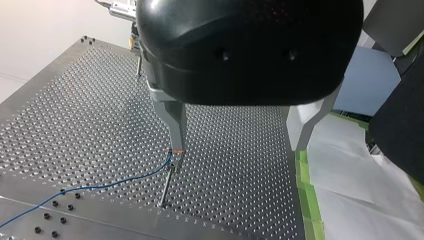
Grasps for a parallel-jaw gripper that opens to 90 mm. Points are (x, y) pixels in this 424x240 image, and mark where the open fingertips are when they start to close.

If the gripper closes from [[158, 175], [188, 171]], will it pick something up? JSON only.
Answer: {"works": true}

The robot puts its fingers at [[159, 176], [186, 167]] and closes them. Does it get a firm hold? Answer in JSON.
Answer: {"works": true}

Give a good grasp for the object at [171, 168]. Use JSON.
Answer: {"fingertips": [[165, 167], [177, 180]]}

